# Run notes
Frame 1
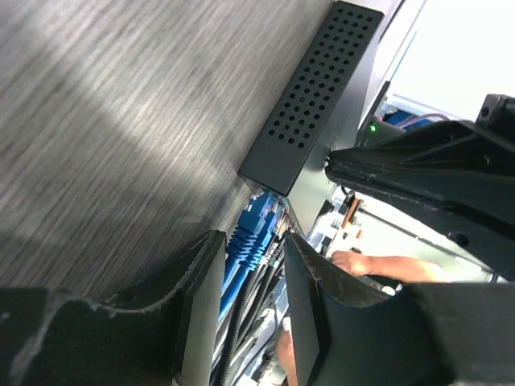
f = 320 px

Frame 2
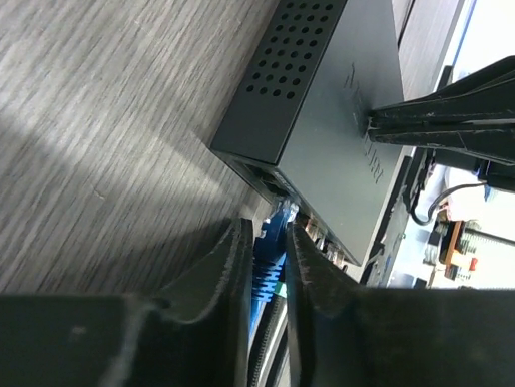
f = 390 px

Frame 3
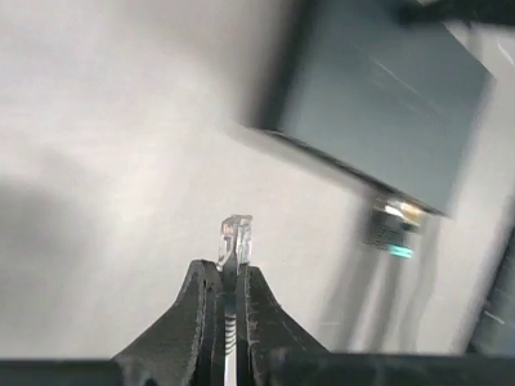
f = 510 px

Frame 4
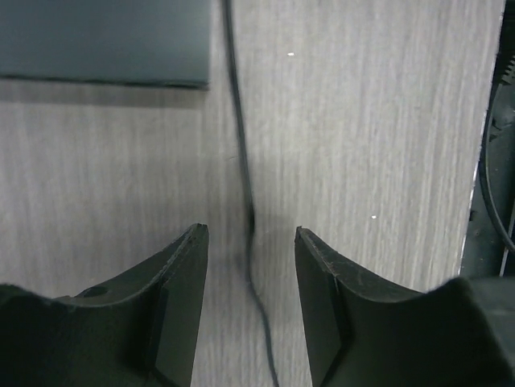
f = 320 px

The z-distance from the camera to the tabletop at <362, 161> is 16.4 centimeters.
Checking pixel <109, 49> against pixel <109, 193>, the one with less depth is pixel <109, 49>.
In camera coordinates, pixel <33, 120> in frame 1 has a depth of 5.3 centimeters.
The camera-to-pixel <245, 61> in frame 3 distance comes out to 24.5 centimeters.
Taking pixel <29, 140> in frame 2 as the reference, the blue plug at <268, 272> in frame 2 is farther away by 6.7 centimeters.
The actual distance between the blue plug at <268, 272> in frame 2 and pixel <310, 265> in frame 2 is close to 5.0 centimeters.
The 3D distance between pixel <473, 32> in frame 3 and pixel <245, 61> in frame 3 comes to 20.4 centimeters.
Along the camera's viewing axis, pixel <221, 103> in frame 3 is 23.9 centimeters out.
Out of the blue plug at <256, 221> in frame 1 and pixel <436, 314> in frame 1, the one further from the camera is the blue plug at <256, 221> in frame 1.
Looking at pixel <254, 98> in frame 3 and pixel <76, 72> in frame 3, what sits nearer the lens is pixel <76, 72> in frame 3.
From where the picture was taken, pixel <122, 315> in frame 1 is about 4.3 centimeters away.
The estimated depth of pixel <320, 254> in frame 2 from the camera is 10.6 centimeters.
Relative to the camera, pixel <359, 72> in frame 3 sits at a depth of 25.9 centimeters.
